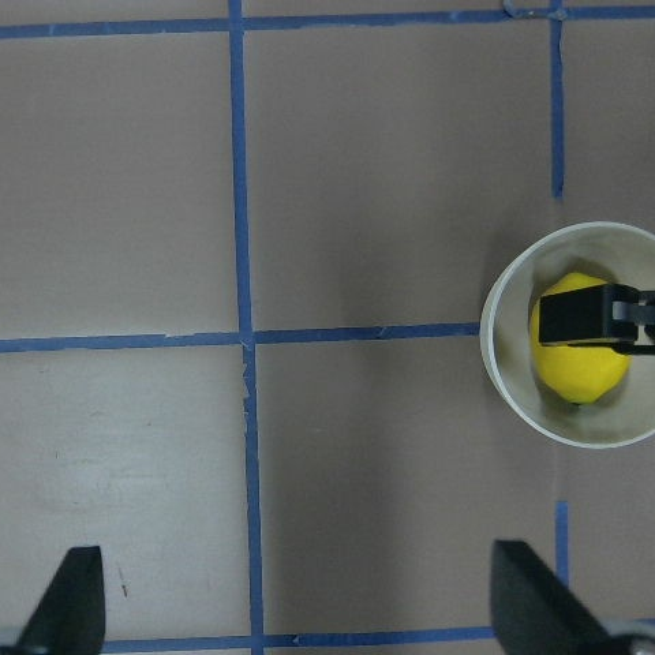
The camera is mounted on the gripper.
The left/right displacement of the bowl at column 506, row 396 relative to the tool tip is 15.9 cm right.
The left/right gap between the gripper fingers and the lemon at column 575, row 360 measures 21.3 cm right.
